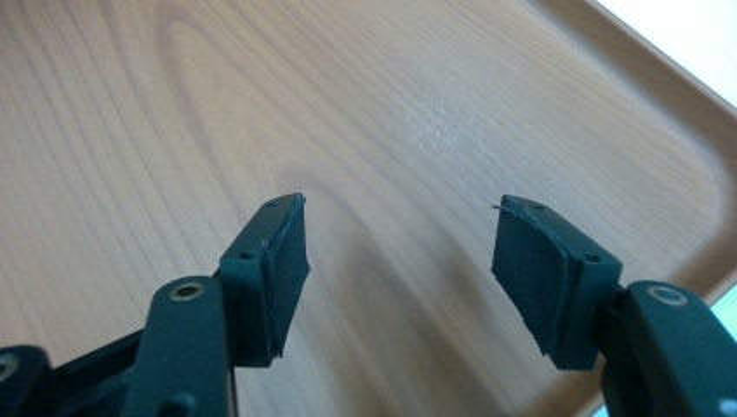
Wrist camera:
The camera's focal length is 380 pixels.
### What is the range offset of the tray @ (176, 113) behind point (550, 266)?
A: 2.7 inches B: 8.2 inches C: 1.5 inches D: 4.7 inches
A

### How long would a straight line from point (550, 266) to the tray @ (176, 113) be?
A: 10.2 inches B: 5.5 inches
B

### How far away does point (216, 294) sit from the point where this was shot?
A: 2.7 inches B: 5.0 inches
A

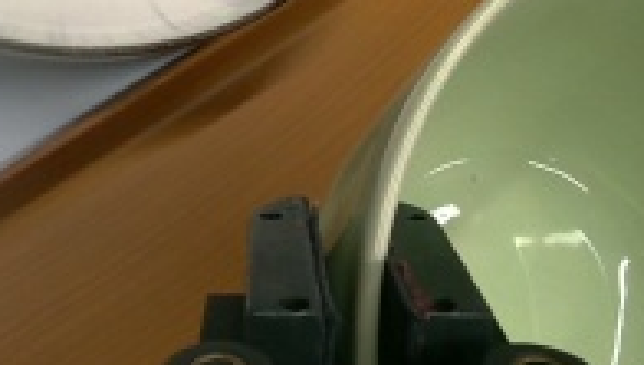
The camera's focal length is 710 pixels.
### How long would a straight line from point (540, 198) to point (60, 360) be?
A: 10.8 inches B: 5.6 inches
B

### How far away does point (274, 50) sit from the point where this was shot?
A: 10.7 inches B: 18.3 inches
A

